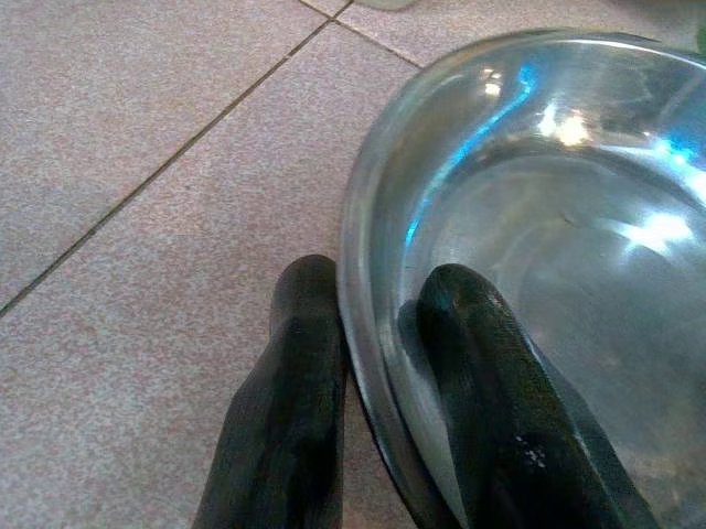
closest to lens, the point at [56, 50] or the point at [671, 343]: point at [671, 343]
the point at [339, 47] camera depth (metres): 0.164
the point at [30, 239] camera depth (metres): 0.113
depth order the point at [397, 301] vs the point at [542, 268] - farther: point at [542, 268]
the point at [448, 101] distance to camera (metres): 0.129
